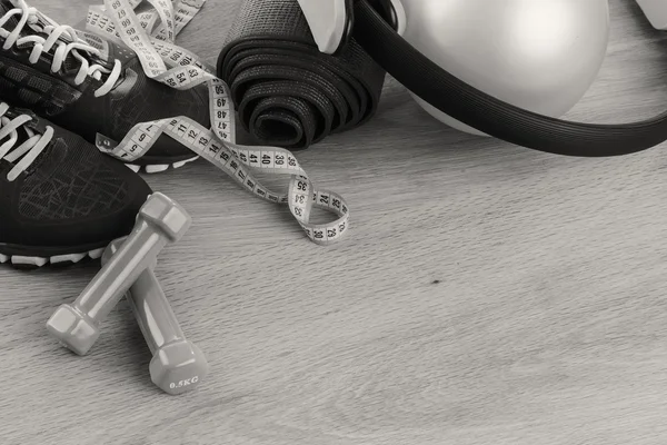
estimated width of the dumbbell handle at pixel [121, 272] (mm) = 24
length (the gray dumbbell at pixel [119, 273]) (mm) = 134
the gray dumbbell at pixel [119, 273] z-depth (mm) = 959
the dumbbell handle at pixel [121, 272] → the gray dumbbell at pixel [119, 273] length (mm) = 2
